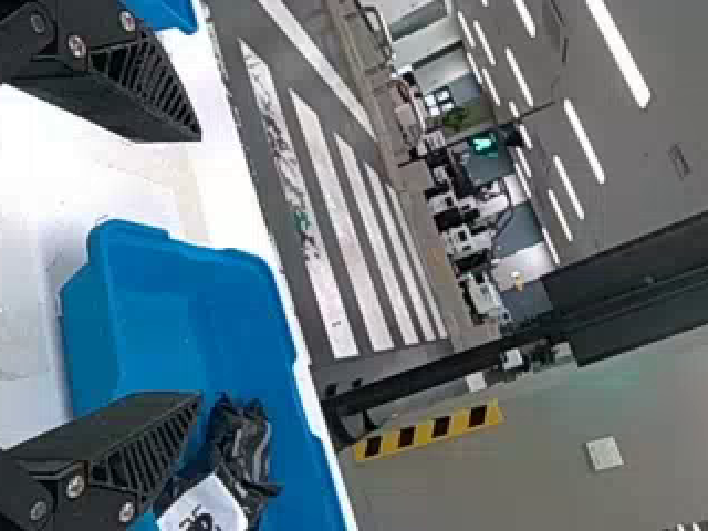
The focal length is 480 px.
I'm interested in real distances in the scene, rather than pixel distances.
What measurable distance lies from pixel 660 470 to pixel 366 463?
136.3 centimetres

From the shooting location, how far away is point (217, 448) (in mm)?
408

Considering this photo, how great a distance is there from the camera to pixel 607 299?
5.038 feet

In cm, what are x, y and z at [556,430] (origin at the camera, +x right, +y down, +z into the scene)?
(94.6, 77.1, 220.2)

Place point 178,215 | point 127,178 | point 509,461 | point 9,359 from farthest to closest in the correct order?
point 509,461, point 178,215, point 127,178, point 9,359

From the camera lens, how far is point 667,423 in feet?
6.730

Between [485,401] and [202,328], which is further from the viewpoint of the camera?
[485,401]

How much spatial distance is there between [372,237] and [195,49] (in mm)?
3936

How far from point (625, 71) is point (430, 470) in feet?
12.802

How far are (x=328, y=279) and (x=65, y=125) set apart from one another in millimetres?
2696

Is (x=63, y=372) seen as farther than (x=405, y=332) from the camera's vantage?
No

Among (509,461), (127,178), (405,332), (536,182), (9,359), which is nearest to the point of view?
(9,359)

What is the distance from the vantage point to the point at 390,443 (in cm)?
247.2

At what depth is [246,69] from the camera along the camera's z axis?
316.0 centimetres

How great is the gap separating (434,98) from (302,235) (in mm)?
5693

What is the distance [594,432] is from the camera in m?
2.147

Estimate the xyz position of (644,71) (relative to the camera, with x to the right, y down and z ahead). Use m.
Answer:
(2.438, -1.625, 3.896)

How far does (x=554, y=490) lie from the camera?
2.175 meters

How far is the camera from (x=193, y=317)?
508 millimetres

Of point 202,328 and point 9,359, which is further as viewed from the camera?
point 202,328

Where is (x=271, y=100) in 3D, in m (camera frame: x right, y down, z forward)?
(-0.571, -1.141, 3.334)

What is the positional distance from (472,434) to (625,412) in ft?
2.294

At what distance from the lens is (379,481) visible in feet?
8.077
